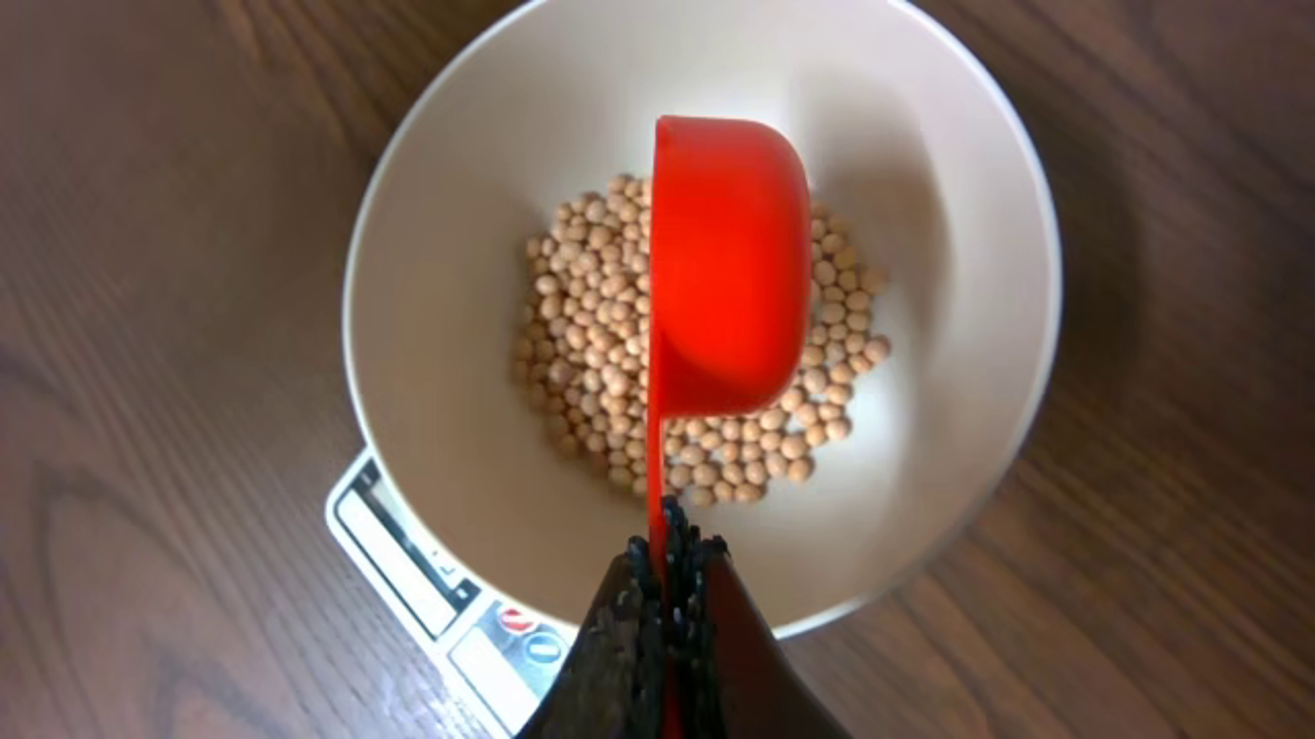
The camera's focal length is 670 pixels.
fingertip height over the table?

Around 15.1 centimeters

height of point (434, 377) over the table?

Around 7.8 centimeters

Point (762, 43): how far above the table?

Around 8.5 centimeters

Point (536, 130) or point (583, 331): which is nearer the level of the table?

Point (583, 331)

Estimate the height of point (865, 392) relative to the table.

Around 4.0 centimeters

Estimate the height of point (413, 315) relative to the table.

Around 8.3 centimeters

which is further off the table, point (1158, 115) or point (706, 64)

Point (706, 64)

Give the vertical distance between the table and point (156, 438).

Around 0.0 centimeters

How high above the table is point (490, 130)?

Around 8.3 centimeters

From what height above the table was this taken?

Around 24.7 centimeters

